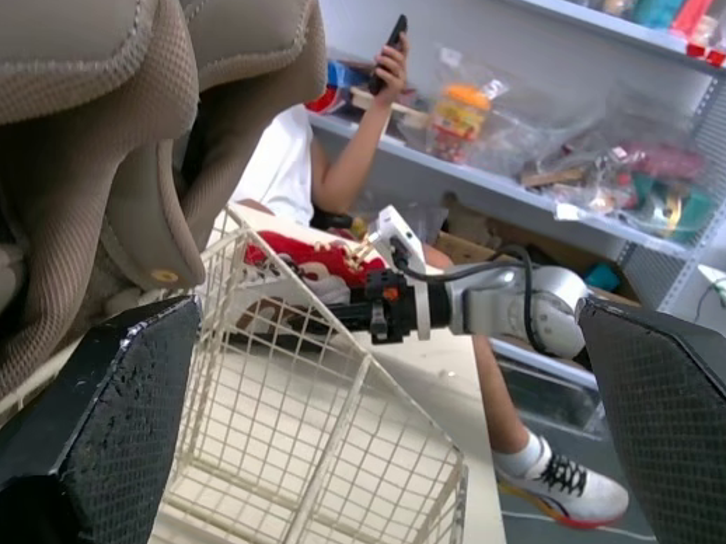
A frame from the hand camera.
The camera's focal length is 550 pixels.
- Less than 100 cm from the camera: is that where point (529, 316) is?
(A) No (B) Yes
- (B) Yes
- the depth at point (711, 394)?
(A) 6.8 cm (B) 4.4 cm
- (A) 6.8 cm
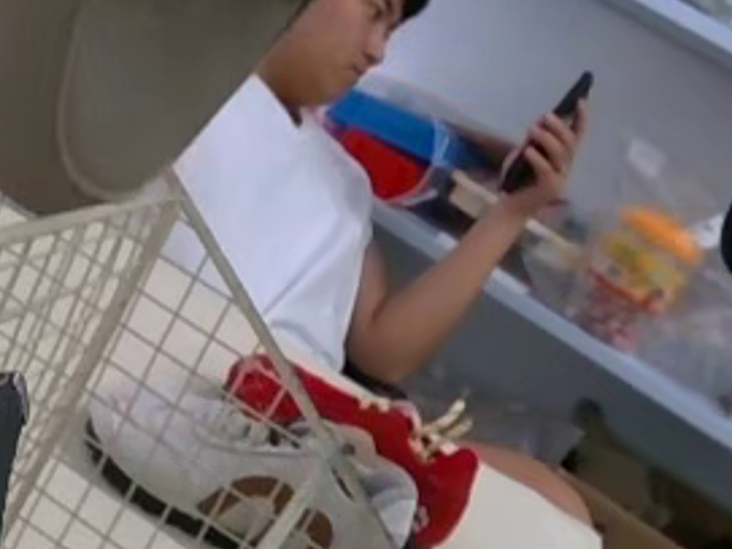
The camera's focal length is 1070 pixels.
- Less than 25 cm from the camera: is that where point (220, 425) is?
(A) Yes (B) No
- (B) No
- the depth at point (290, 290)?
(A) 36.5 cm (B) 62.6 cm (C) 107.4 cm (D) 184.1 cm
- (C) 107.4 cm
